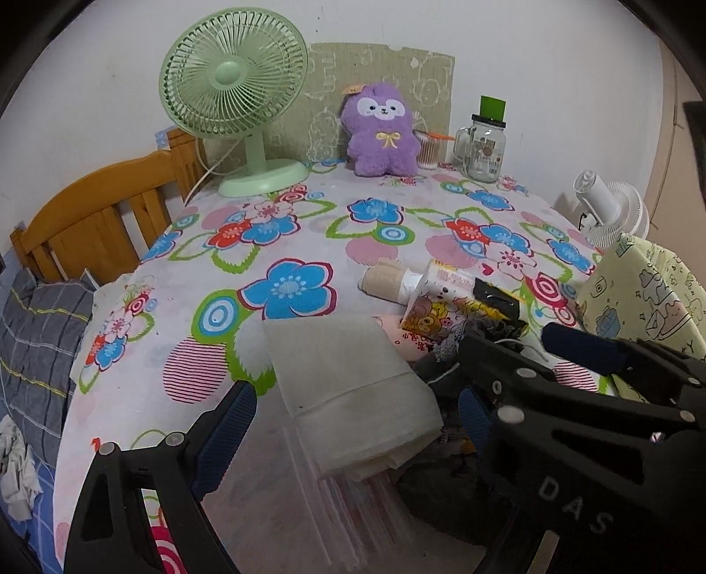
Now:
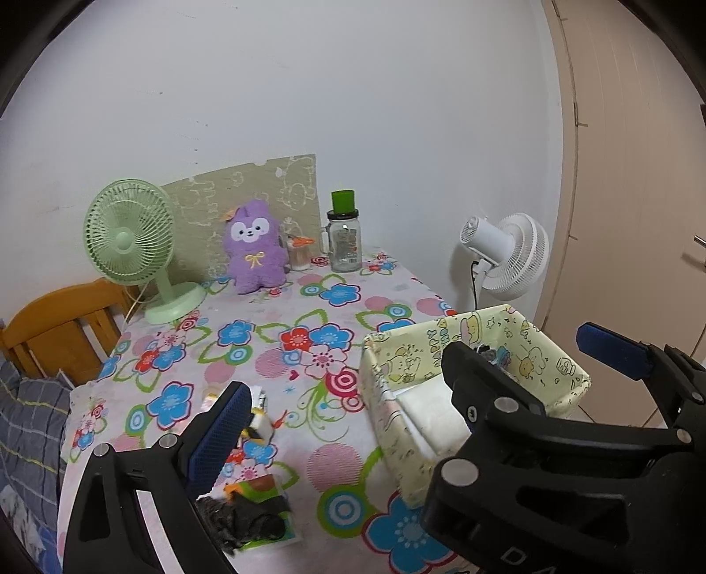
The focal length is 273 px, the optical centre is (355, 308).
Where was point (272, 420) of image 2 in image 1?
hidden
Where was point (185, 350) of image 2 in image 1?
[297, 223]
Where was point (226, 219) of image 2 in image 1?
[349, 93]
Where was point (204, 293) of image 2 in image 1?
[306, 171]
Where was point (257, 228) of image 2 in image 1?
[392, 107]
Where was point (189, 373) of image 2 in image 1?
[316, 249]
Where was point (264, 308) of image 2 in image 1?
[403, 192]
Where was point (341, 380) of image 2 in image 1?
[543, 286]
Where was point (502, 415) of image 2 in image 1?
on the gripper
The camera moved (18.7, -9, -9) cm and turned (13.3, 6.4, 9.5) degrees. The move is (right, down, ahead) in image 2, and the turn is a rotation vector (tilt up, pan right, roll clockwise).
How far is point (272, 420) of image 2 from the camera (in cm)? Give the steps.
Same point in image 1: hidden, so can't triangulate
Depth by eye ≈ 29.6 cm
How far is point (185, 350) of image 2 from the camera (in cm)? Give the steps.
Same point in image 1: (297, 223)
Lens distortion: too large to triangulate
Depth by eye ≈ 41.3 cm
